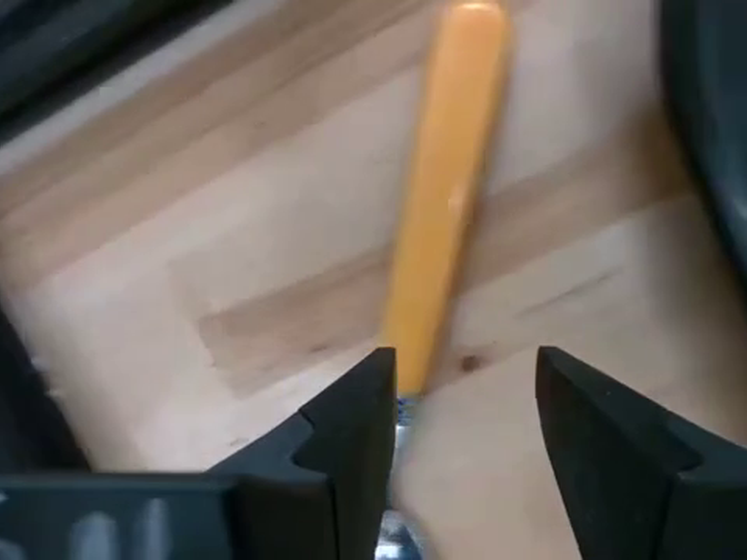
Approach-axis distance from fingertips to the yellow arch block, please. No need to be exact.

Can't see any yellow arch block.

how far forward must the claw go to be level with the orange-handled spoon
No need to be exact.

~1 inch.

